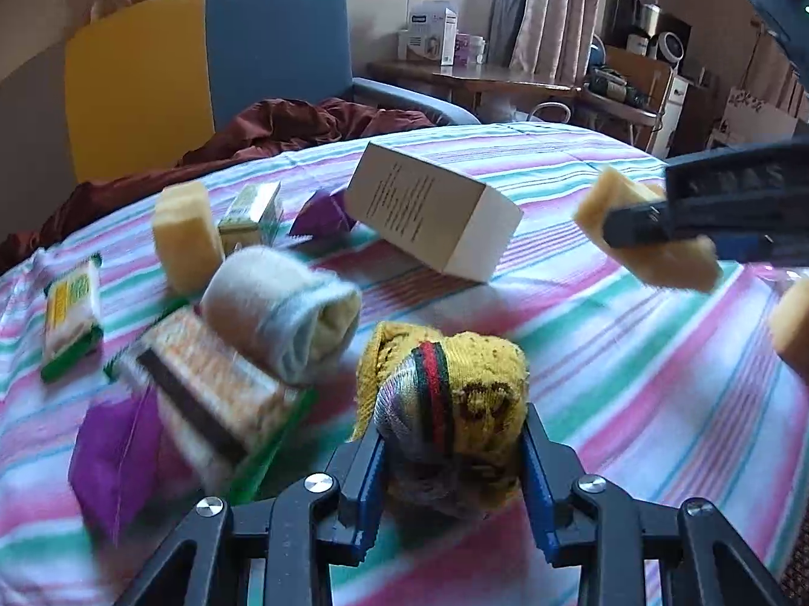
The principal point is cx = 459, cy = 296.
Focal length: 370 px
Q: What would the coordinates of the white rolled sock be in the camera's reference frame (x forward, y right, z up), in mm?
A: (134, -64, 1)
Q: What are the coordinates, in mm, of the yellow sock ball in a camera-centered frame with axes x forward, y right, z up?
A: (92, 1, -23)
